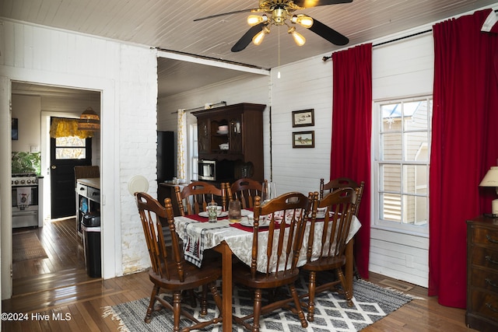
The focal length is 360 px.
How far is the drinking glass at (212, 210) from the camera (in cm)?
287.5
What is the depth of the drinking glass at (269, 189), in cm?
298.8
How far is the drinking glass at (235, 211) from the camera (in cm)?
288.9
